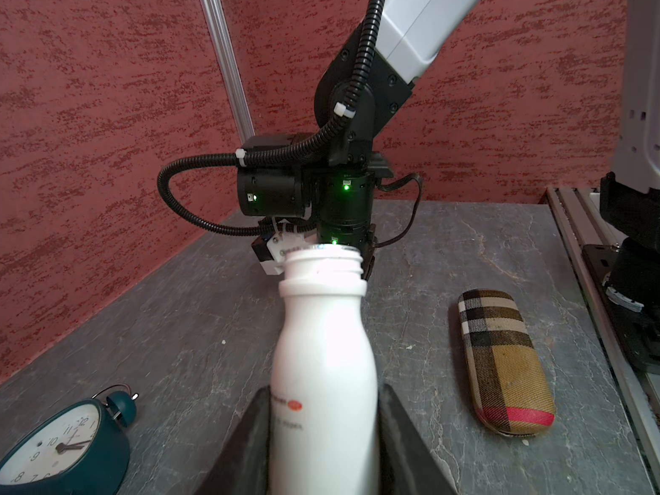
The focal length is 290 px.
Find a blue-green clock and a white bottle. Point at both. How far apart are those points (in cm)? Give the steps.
Blue-green clock: pixel (71, 457), depth: about 25.0 cm
White bottle: pixel (325, 449), depth: about 7.4 cm
Offset in the image plane: about 25.6 cm
Depth offset = 25.0 - 7.4 = 17.6 cm
Total distance = sqrt(offset in the image plane^2 + depth offset^2) = sqrt(25.6^2 + 17.6^2) = 31.1 cm
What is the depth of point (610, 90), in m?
0.483
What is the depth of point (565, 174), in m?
0.565
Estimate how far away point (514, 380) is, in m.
0.251
